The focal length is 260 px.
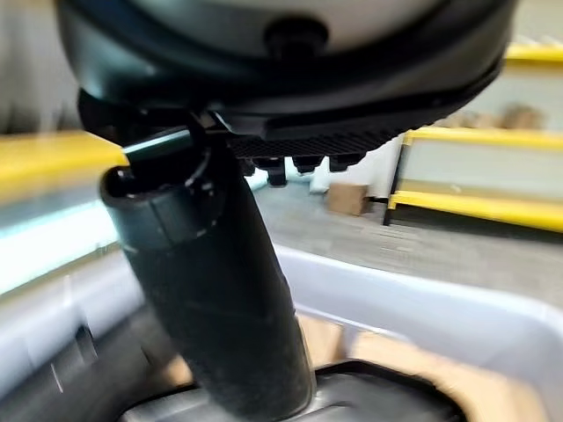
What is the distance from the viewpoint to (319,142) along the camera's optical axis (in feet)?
0.234

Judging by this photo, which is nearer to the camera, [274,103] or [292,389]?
[274,103]

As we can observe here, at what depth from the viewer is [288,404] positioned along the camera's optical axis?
0.308 ft

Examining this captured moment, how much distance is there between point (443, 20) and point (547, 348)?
0.340 m

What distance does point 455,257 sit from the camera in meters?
1.148

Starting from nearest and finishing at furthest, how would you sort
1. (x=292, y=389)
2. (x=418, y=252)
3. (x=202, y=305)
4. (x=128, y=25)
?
(x=128, y=25), (x=202, y=305), (x=292, y=389), (x=418, y=252)

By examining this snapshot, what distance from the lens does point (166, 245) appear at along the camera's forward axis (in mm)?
58

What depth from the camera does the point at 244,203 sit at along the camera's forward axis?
2.60 inches

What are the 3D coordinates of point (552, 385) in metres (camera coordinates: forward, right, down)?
(0.230, 0.242, 0.147)

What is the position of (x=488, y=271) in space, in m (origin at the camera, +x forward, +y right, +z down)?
(1.057, 0.826, 0.203)

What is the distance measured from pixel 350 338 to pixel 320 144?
32.2cm

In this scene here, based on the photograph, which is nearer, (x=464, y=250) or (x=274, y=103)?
(x=274, y=103)

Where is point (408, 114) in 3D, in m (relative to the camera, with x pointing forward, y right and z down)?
(0.058, 0.028, -0.023)

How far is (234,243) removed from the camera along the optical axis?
0.212ft

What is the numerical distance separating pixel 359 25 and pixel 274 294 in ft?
0.214

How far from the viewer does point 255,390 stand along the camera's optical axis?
0.282 ft

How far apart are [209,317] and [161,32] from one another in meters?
0.062

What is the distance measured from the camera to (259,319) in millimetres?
75

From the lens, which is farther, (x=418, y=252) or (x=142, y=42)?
(x=418, y=252)

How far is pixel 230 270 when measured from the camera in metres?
0.066

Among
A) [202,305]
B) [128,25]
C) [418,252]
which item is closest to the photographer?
[128,25]

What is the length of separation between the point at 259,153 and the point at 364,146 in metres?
0.029

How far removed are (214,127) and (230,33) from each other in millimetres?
19
